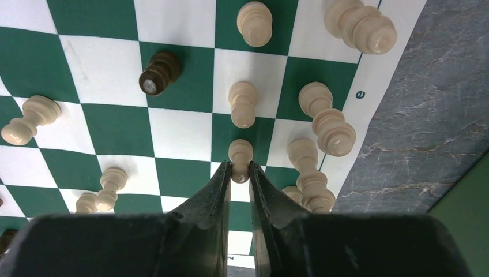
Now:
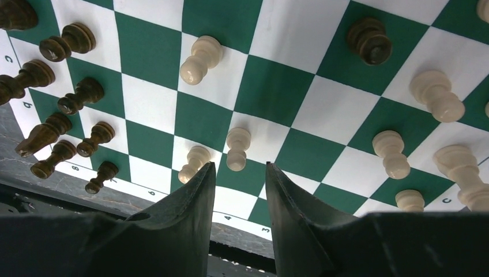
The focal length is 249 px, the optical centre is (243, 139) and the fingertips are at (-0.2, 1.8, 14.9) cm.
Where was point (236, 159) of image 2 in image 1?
[102, 200]
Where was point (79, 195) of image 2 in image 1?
out of view
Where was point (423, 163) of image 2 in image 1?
[283, 160]
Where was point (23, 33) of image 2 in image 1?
out of view
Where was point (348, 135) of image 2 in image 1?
[207, 152]
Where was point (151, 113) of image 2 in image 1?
[25, 173]
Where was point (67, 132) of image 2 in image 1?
out of view
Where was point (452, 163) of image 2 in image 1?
[294, 156]
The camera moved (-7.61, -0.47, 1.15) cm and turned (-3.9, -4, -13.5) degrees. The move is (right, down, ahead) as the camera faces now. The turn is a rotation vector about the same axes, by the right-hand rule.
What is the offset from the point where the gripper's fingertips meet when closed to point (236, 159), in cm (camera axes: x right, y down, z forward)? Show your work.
Match in image 1: (102, 200)
Lens distortion: small
Without the rotation = (102, 200) rotated by (3.9, 4, 13.5) degrees = (117, 150)
Shift in x = 117 - 236 = -119 px
Pixels from centre = 117 - 243 = -126 px
Depth = (focal length × move right - pixels from centre × move ahead) / shift = (249 × (-7.61) - (-126) × 1.15) / (-119) = (-1894.89 - (-144.9)) / (-119) = -1749.99 / (-119) = 14.7 cm
Right of the camera = (x - centre x) × depth / focal length = (236 - 243) × 14.7 / 249 = -0.4 cm
Down from the camera = (y - centre y) × depth / focal length = (159 - 139) × 14.7 / 249 = 1.2 cm
Offset = (right, down, depth) - fingertips = (-0.4, 1.2, 14.7) - (-0.2, 1.8, 14.9) = (-0.2, -0.6, -0.2) cm
Between the fingers? yes
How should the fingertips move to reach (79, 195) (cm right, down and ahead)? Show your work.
Match in image 1: out of view, so can't triangulate
Estimated depth ≈ 26.2 cm
Right of the camera ≈ -17.5 cm
Down from the camera ≈ 6.0 cm
Offset = (right, down, depth) - fingertips = (-17.5, 6.0, 26.2) - (-0.2, 1.8, 14.9) = (-17.3, 4.2, 11.3) cm
Between the fingers? no
